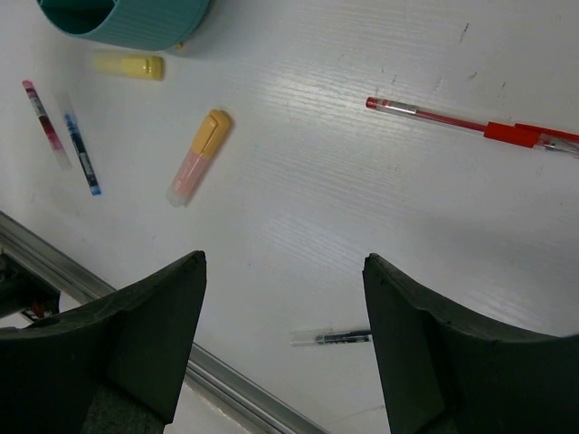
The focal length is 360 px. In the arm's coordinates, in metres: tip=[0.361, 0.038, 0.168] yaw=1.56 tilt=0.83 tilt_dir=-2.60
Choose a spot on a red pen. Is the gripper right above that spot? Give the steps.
Red pen: pixel (521, 135)
Where the gripper would land: (387, 206)
Offset right in the picture ≈ 0.084 m
Offset up in the picture ≈ 0.054 m
Picture right, in the arm's axes = (cos(yaw), sin(yaw)) = (cos(1.56), sin(1.56)) = (0.011, 1.000)
Picture up, in the arm's axes = (-sin(yaw), cos(yaw)) = (-1.000, 0.011)
Move = offset right × picture right + offset up × picture up = 0.084 × (0.011, 1.000) + 0.054 × (-1.000, 0.011) = (-0.053, 0.085) m
Goal = tip + move = (0.361, 0.038) + (-0.053, 0.085) = (0.308, 0.123) m
Distance to move = √((-0.053)² + 0.085²) = 0.100 m
Lined up (within 0.02 m)? 0.100 ≥ 0.02, so no
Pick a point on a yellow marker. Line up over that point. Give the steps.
Yellow marker: pixel (215, 126)
Where the gripper would land: (387, 206)
Offset right in the picture ≈ -0.159 m
Offset up in the picture ≈ 0.064 m
Picture right, in the arm's axes = (cos(yaw), sin(yaw)) = (cos(1.56), sin(1.56)) = (0.011, 1.000)
Picture up, in the arm's axes = (-sin(yaw), cos(yaw)) = (-1.000, 0.011)
Move = offset right × picture right + offset up × picture up = -0.159 × (0.011, 1.000) + 0.064 × (-1.000, 0.011) = (-0.066, -0.158) m
Goal = tip + move = (0.361, 0.038) + (-0.066, -0.158) = (0.295, -0.120) m
Distance to move = √((-0.066)² + (-0.158)²) = 0.171 m
Lined up already (within 0.02 m)? 0.171 ≥ 0.02, so no
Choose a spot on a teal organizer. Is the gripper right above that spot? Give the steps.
Teal organizer: pixel (141, 24)
Where the gripper would land: (387, 206)
Offset right in the picture ≈ -0.183 m
Offset up in the picture ≈ 0.142 m
Picture right, in the arm's axes = (cos(yaw), sin(yaw)) = (cos(1.56), sin(1.56)) = (0.011, 1.000)
Picture up, in the arm's axes = (-sin(yaw), cos(yaw)) = (-1.000, 0.011)
Move = offset right × picture right + offset up × picture up = -0.183 × (0.011, 1.000) + 0.142 × (-1.000, 0.011) = (-0.144, -0.181) m
Goal = tip + move = (0.361, 0.038) + (-0.144, -0.181) = (0.217, -0.143) m
Distance to move = √((-0.144)² + (-0.181)²) = 0.231 m
Lined up (within 0.02 m)? 0.231 ≥ 0.02, so no
